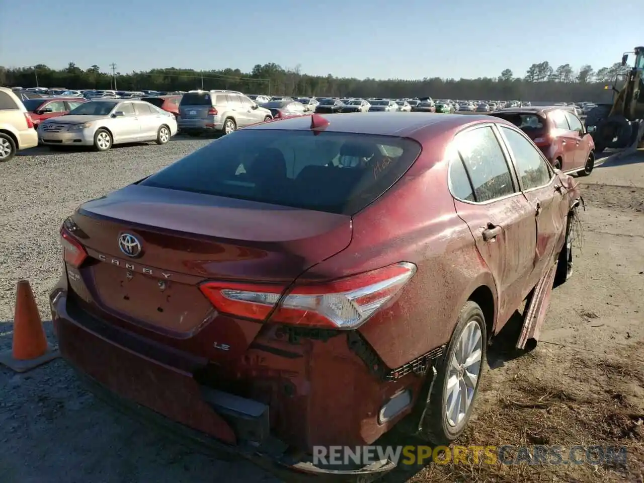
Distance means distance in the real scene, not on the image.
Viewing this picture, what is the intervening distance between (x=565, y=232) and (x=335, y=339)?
3.94m

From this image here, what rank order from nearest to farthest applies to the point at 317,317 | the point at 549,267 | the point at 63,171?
the point at 317,317 → the point at 549,267 → the point at 63,171

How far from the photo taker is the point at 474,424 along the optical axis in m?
2.97

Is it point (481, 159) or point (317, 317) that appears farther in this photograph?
point (481, 159)

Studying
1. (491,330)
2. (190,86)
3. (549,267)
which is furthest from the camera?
(190,86)

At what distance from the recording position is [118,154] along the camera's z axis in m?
14.4

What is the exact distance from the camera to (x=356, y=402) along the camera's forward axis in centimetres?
194

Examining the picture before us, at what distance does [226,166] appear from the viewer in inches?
115

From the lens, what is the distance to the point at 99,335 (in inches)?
91.0

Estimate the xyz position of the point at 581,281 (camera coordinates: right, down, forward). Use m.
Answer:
(2.81, 0.43, 5.43)

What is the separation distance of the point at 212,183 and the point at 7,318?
8.28ft

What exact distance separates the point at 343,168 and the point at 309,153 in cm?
34

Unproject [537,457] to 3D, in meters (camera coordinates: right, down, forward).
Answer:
(1.16, 1.16, 2.71)

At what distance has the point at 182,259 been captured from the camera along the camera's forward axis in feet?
6.59

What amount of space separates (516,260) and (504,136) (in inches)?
39.3

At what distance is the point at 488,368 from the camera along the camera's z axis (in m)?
3.63

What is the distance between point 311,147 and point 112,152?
44.2ft

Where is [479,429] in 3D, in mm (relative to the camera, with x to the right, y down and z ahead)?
(917, 1096, 2926)

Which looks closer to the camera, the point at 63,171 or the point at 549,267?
the point at 549,267

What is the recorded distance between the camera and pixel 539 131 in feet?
33.2

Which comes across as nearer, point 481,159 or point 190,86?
point 481,159

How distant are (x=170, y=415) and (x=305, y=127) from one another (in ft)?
6.33

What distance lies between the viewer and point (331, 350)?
6.13 feet
